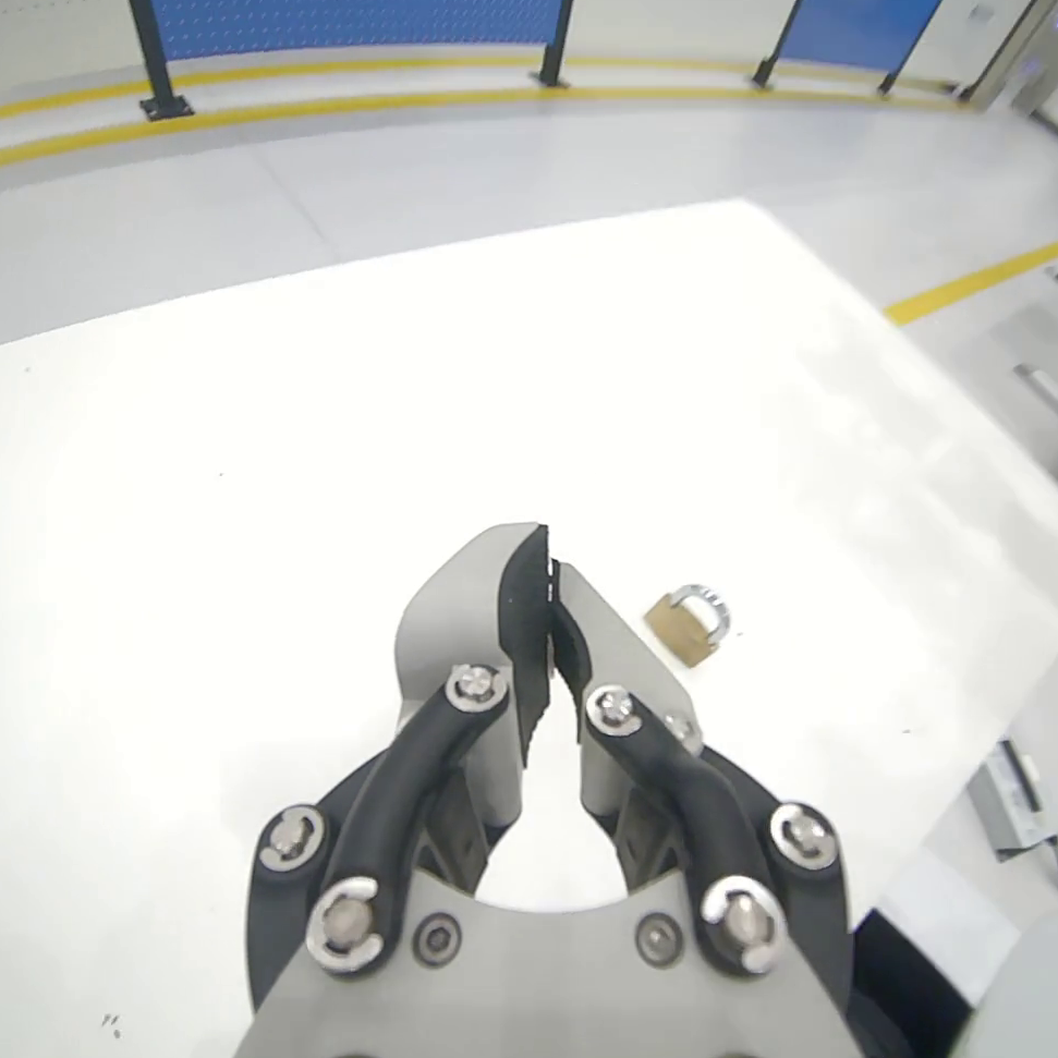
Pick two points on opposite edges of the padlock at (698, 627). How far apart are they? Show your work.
True span ~ 4.3 cm
Endpoints: (665, 594), (718, 647)
Span in the image = sqrt((718 - 665)**2 + (647 - 594)**2) = 75 px
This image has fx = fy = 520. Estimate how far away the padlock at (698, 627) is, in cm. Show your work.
Distance = focal length * true span / span in the image = 520 * 4.3 / 75 = 29.8 cm
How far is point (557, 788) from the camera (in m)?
0.282
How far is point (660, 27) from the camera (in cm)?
214.9
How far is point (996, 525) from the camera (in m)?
0.470
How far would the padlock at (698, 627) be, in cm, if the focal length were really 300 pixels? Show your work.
Distance = focal length * true span / span in the image = 300 * 4.3 / 75 = 17.2 cm
